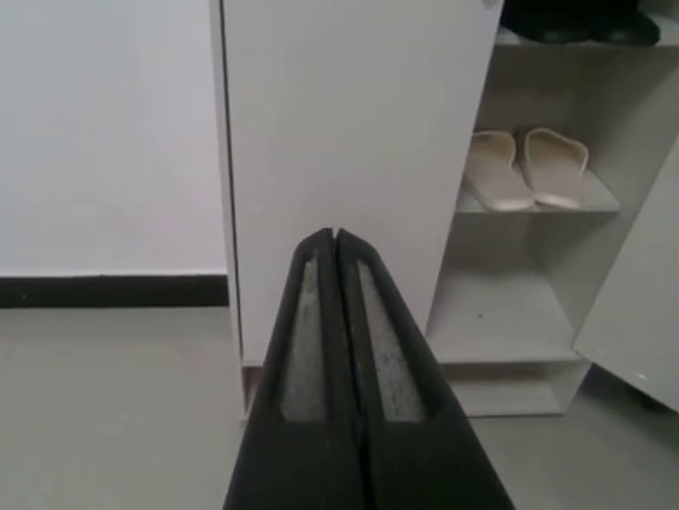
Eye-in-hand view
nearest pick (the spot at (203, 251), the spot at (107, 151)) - The spot at (107, 151).
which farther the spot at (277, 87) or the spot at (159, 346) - The spot at (159, 346).
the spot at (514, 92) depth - 75.2 cm.
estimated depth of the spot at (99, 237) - 81.3 cm.
